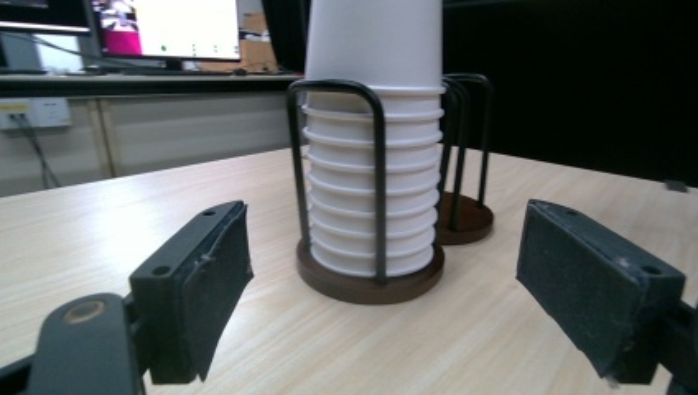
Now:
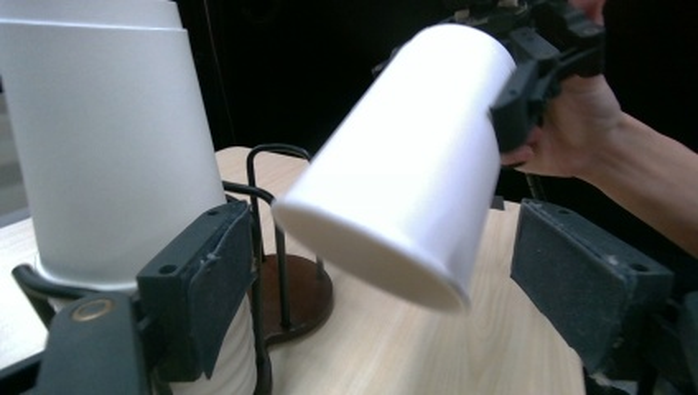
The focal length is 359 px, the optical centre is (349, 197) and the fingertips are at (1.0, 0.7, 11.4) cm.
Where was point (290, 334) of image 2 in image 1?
[456, 240]
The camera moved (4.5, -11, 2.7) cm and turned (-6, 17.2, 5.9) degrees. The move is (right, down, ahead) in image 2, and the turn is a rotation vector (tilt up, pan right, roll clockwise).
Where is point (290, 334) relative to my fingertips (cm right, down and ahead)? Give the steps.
Match in image 1: (456, 240)
Lens distortion: small
Without the rotation = (456, 240) rotated by (6, -17.2, -5.9) degrees = (347, 196)
Parallax in y = 196 - 334 = -138 px
Pixels from centre = 196 - 197 = -1 px
Depth = (focal length × move down - pixels from centre × move ahead) / parallax = (359 × (-11) - (-1) × 2.7) / (-138) = (-3949 - (-2.7)) / (-138) = -3946.3 / (-138) = 28.6 cm
Right of the camera = (x - centre x) × depth / focal length = (290 - 349) × 28.6 / 359 = -4.7 cm
Down from the camera = (y - centre y) × depth / focal length = (334 - 197) × 28.6 / 359 = 10.9 cm
From the fingertips = (right, down, depth) - fingertips = (-4.7, 10.9, 28.6) - (1.0, 0.7, 11.4) = (-5.7, 10.2, 17.2) cm
Would closing now pinch that exact spot? no
